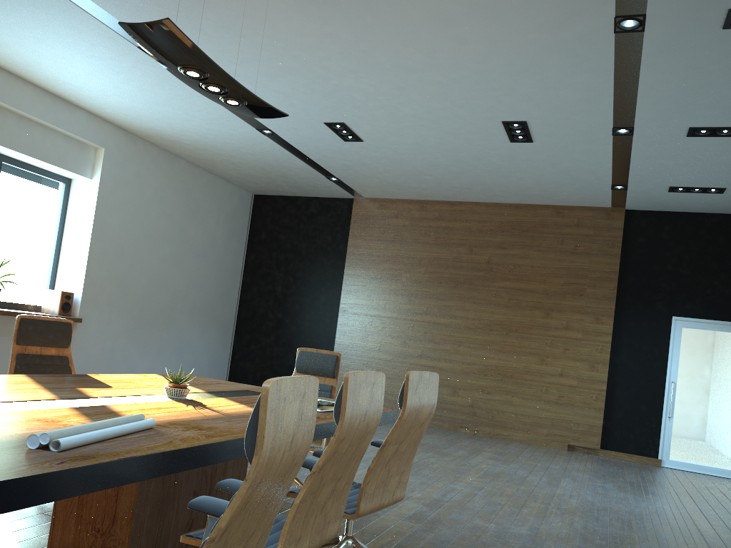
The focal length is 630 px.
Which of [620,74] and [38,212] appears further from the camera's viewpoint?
[38,212]

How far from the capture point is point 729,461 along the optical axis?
8.78m

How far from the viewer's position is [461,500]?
537 centimetres

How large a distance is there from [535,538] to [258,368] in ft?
25.4

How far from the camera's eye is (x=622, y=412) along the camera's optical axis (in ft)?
30.5

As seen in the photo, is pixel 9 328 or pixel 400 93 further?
pixel 9 328

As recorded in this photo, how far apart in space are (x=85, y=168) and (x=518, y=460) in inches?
267

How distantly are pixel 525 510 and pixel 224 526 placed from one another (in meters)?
4.40

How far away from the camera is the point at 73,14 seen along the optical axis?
548 cm

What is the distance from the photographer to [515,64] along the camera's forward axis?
5346mm

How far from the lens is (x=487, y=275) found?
10114 millimetres

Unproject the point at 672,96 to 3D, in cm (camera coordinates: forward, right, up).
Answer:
(557, 270, 182)

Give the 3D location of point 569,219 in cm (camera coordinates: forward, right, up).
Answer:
(975, 314, 129)

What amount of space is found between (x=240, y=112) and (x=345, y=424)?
2.49 meters

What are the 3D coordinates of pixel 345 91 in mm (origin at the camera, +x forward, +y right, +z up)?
(6409, -206, 2145)

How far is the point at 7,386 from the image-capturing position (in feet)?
10.1

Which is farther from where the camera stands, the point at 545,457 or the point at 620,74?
the point at 545,457

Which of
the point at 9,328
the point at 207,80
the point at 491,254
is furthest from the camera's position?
the point at 491,254

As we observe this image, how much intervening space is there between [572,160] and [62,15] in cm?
560

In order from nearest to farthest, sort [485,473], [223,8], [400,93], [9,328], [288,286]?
[223,8], [400,93], [485,473], [9,328], [288,286]

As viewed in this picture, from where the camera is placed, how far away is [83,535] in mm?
3006

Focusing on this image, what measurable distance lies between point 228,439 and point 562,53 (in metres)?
4.20

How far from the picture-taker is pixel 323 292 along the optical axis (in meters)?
11.2
